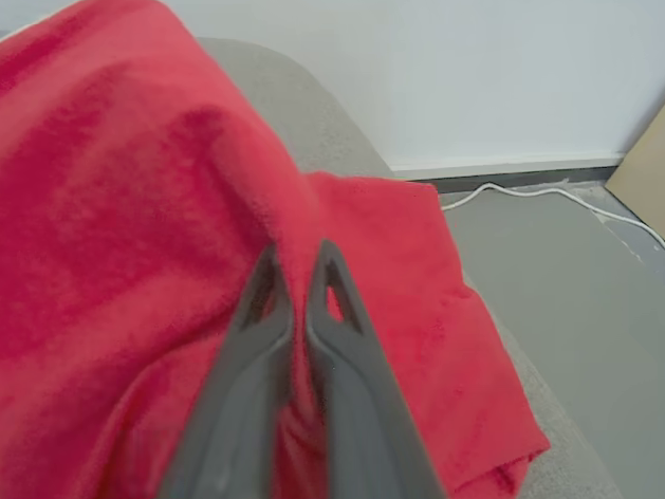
<question>Give me the range from the camera to the red garment at (45,245). Measure in centimeters.</question>
<answer>approx. 12.7 centimeters</answer>
<question>depth from camera for the spot at pixel (8,280)
Measure in centimeters.</question>
<answer>approx. 12.7 centimeters</answer>
<question>The spot at pixel (523,49) — depth in centimeters?</question>
<answer>approx. 75.1 centimeters</answer>
<question>need distance the red garment at (45,245) to the spot at pixel (376,56)
Measure in centimeters.</question>
<answer>approx. 60.3 centimeters</answer>
<question>does the spot at pixel (330,126) sit closer to the lens than the spot at pixel (376,56) does</question>
<answer>yes</answer>
<question>For this image, is the camera closer to the spot at pixel (41,285) or not, when compared with the spot at pixel (496,19)?</question>
<answer>yes</answer>
<question>Let me know the depth of the spot at pixel (259,28). Measure in centimeters.</question>
<answer>approx. 56.5 centimeters</answer>
